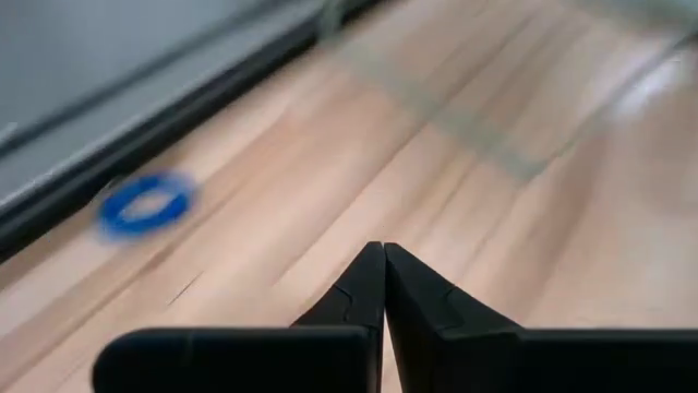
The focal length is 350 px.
If you measured from the camera, would the surface at (143, 268) or the surface at (389, 200) be closer? Reply in plain English.
=> Of the surface at (143, 268) and the surface at (389, 200), nearest the camera position is the surface at (143, 268).
how far away is the surface at (220, 214) from the camera in this shot
Reply in plain English.
=> The distance between the lens and the surface at (220, 214) is 25 cm.
Compute the norm of the vector from the surface at (220, 214) to the surface at (303, 296). Reply in plain English.
=> The surface at (220, 214) and the surface at (303, 296) are 8 cm apart.
Work out how far the surface at (143, 268) is from the surface at (389, 200). Reply in plain English.
=> The surface at (143, 268) and the surface at (389, 200) sit about 18 cm from each other.
depth of the surface at (305, 183)
Reply in plain English.
=> The distance between the lens and the surface at (305, 183) is 27 cm.
What's the depth of the surface at (116, 166) in this frame? Reply in plain English.
=> The surface at (116, 166) has a depth from the camera of 25 cm.
